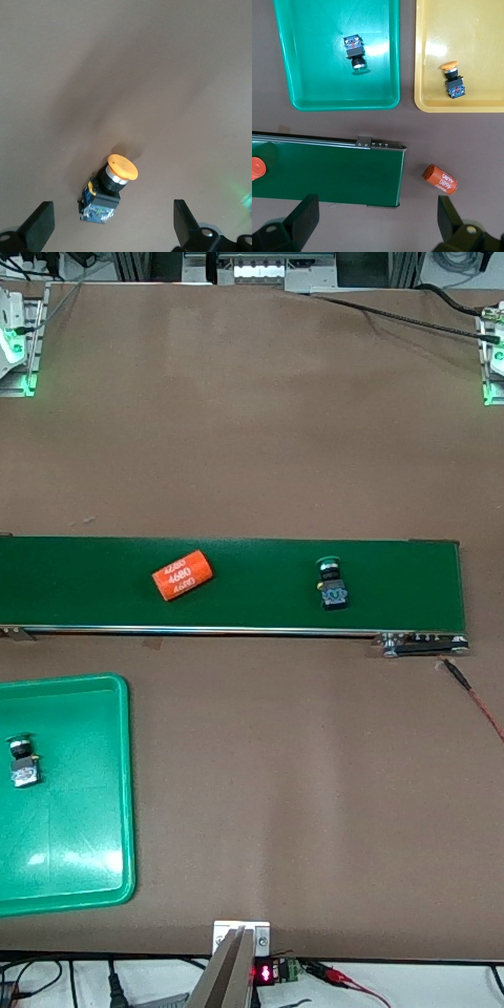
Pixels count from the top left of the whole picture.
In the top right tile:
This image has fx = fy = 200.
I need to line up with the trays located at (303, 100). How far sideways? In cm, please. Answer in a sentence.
Measured sideways from the fingers, the position of the trays located at (303, 100) is 20.0 cm to the left.

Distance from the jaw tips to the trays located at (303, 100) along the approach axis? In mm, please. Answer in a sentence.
The gripper's remaining advance to be level with the trays located at (303, 100) is 333 mm.

